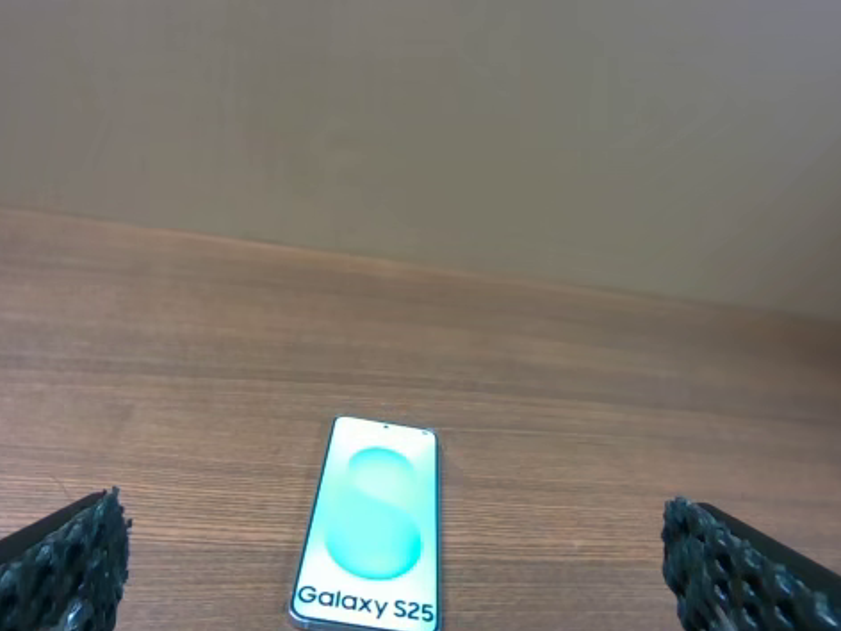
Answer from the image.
Relative to the hand, does the phone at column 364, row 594 fall on the left or right? Reply in plain English. -> It's left for the phone.
Vertical offset of the phone w.r.t. gripper axis, tool frame. Reply in plain English. -> 16.3 cm down.
By how much should the gripper move forward to bring its tips level with the phone? Reply in plain English. -> 11.7 cm along the approach axis.
